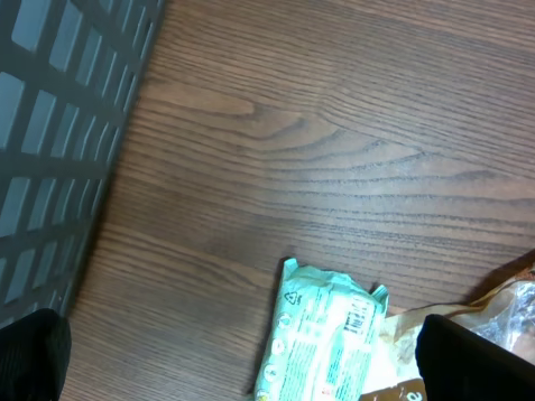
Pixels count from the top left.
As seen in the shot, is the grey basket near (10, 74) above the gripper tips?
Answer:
yes
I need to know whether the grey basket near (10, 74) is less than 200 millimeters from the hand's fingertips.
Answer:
yes
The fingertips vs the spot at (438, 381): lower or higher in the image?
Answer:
higher
